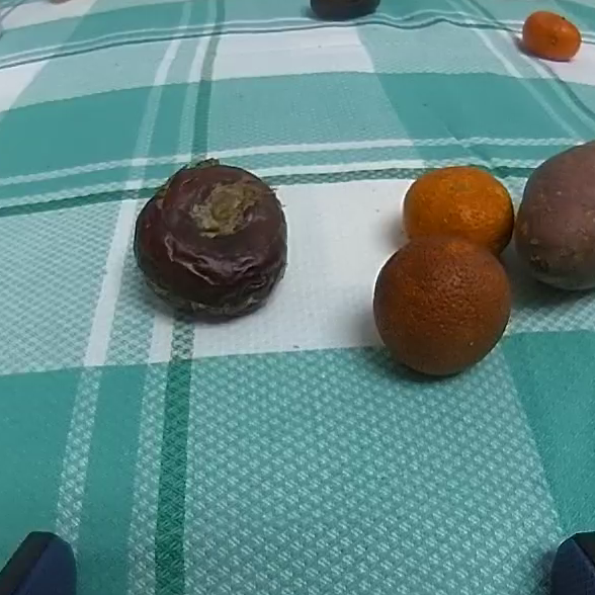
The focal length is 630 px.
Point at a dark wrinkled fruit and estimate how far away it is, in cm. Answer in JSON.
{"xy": [211, 253], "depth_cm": 14.9}
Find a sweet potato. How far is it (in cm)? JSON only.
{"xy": [588, 213], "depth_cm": 13.9}
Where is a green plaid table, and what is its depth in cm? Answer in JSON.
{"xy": [318, 491], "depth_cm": 12.5}
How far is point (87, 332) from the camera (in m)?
0.157
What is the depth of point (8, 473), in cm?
12.8
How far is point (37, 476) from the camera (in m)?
0.128
